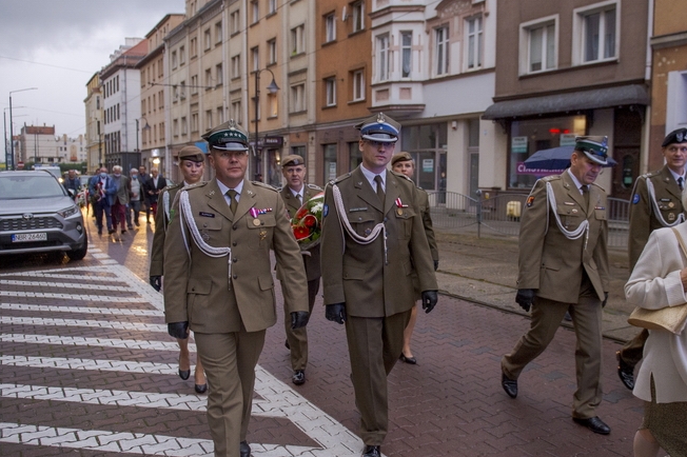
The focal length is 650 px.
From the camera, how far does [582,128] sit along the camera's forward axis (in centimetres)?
1891

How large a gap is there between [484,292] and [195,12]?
5008 centimetres

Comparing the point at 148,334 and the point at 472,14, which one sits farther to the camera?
the point at 472,14

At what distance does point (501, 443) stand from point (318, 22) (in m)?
32.1

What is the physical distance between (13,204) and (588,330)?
11.4 m

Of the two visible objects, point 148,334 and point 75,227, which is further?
point 75,227

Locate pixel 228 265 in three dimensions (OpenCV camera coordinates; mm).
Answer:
(-657, 215, 3773)

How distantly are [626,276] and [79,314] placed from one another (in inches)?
323

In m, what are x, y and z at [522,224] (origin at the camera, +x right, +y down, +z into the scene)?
(1.29, -0.03, 4.62)

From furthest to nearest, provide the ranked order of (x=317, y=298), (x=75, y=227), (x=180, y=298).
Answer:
(x=75, y=227) > (x=317, y=298) > (x=180, y=298)

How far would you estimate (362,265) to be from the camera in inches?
159

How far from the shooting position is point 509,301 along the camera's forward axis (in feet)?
29.0

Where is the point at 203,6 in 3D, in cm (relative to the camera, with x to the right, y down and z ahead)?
(-1042, -1664, 4983)

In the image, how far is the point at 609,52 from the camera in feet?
59.5

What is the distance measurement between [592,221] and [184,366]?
139 inches

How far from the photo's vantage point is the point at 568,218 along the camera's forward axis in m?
4.50

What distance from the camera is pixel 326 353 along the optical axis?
6570 mm

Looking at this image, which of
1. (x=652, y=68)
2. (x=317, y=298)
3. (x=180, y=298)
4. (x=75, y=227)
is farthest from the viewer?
(x=652, y=68)

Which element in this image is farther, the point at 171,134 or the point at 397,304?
the point at 171,134

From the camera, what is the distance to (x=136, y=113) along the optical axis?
251ft

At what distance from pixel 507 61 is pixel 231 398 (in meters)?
19.9

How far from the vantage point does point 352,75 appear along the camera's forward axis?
30.8 metres

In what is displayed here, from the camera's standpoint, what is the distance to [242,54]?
142 ft
